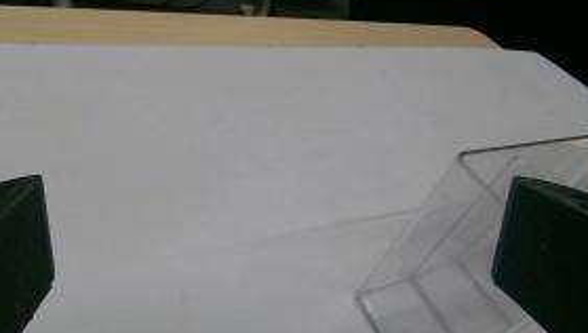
### Is the spot at pixel [420, 157] farther from the camera than the spot at pixel [371, 205], or is it the other way around?
The spot at pixel [420, 157].

### In three-dimensional space, how far apart are the spot at pixel [519, 331] and the spot at pixel [112, 36]?
Around 37.1 cm.

### How far does the camera sit from the spot at pixel [62, 310]?
Around 18.9 cm.

